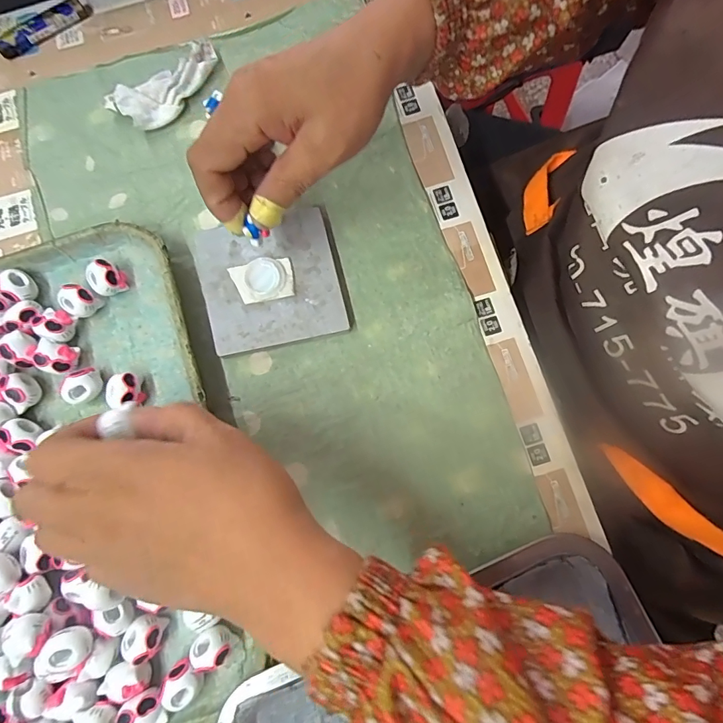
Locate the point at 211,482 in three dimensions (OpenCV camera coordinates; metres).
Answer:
(-0.067, 0.054, 0.194)

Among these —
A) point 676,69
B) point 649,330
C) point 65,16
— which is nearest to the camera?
point 676,69

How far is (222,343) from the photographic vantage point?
0.31 metres

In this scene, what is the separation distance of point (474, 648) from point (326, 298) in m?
0.23

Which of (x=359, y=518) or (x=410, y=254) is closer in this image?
(x=359, y=518)

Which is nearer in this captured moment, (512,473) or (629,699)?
(629,699)

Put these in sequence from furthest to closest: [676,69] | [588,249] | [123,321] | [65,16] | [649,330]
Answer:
[65,16], [123,321], [588,249], [649,330], [676,69]

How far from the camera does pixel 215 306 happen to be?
31.6cm

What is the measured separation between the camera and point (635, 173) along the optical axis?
21.4 centimetres

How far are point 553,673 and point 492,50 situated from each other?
1.072ft

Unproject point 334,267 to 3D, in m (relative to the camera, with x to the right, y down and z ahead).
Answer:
(-0.020, -0.070, 0.320)

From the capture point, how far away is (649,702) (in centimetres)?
15.4

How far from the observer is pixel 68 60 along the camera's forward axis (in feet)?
1.21

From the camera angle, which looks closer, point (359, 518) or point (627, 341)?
point (627, 341)

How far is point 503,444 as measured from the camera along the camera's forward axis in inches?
11.84

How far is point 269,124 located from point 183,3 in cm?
25.8

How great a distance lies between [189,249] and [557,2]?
290 millimetres

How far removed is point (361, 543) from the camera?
0.954 ft

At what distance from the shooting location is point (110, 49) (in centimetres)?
37.1

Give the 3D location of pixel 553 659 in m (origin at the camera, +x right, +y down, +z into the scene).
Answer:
(0.070, 0.109, 0.159)

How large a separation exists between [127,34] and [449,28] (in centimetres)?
29.7

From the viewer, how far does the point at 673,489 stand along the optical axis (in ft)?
0.98

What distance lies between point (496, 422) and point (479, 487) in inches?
1.83
